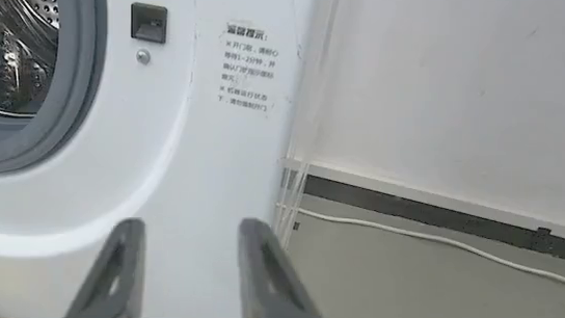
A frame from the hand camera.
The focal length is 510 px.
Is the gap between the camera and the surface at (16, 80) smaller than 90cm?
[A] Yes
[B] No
A
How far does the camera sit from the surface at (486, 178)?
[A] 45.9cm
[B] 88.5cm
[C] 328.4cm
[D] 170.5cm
B
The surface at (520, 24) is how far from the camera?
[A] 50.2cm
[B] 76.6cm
B
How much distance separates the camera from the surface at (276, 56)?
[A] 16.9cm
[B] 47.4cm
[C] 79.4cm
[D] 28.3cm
D
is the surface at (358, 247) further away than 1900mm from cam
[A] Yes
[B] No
B
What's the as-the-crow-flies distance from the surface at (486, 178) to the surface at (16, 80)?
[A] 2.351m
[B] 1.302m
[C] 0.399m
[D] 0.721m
D
